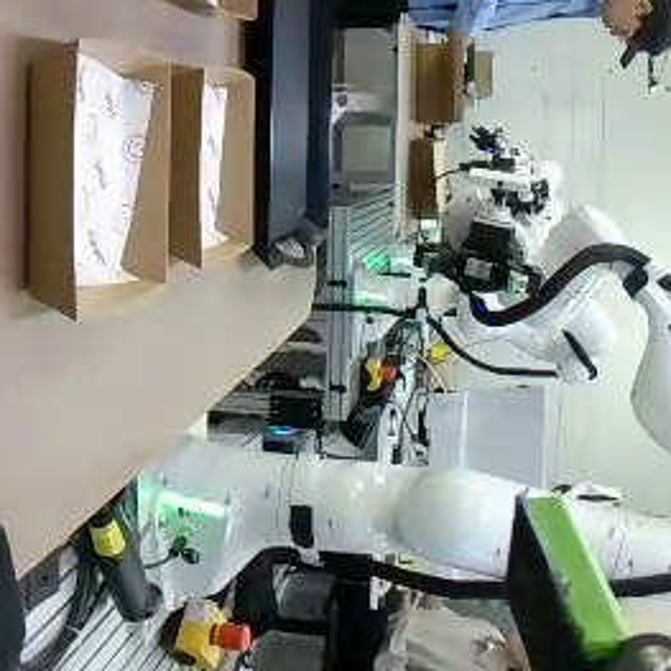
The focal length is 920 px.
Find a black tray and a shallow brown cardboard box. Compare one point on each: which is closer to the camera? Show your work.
Black tray: at (287, 47), depth ≈ 94.3 cm
Shallow brown cardboard box: at (235, 207), depth ≈ 78.6 cm
Comparison: 78.6 < 94.3
Closer: shallow brown cardboard box
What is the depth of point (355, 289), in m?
2.515
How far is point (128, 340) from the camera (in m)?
0.594
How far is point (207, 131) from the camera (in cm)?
72.2
